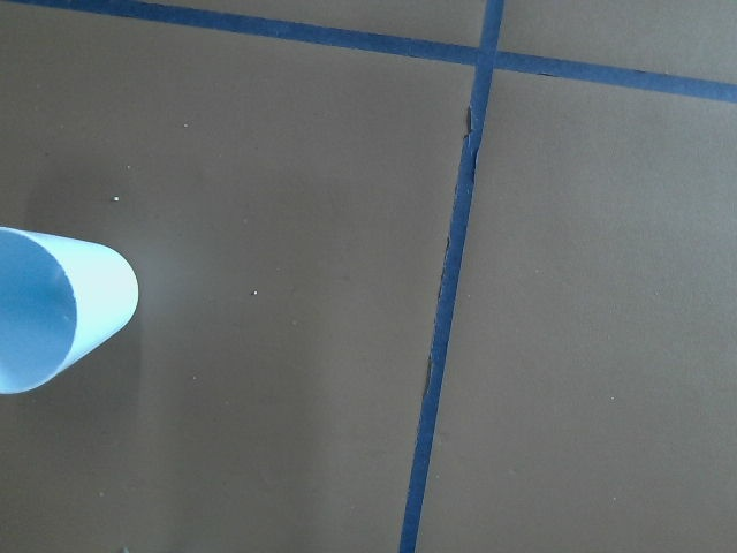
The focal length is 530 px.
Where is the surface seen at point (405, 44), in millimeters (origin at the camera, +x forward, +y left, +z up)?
(311, -21, 134)

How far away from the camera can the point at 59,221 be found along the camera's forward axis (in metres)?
0.324

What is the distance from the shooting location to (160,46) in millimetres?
313

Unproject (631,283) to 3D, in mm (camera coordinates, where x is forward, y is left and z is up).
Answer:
(321, -158, -6)

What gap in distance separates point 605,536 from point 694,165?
235 mm

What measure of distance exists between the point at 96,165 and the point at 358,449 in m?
0.236

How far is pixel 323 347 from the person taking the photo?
32.8cm

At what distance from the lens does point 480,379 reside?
328mm

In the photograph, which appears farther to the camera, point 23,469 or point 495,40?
point 23,469

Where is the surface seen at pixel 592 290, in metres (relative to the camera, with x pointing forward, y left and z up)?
(0.322, -0.134, -0.010)

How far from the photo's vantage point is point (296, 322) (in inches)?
12.87

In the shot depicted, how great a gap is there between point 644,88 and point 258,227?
0.793 ft

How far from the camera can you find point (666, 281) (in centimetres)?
32.1

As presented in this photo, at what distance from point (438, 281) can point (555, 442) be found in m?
0.125

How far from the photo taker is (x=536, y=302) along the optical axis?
0.323m

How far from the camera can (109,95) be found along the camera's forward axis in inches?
12.45

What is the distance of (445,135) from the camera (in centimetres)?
31.5

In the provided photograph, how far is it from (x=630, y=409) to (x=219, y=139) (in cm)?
29.9

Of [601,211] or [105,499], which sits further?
[105,499]

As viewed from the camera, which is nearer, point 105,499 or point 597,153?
point 597,153

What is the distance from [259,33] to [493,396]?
0.259 meters
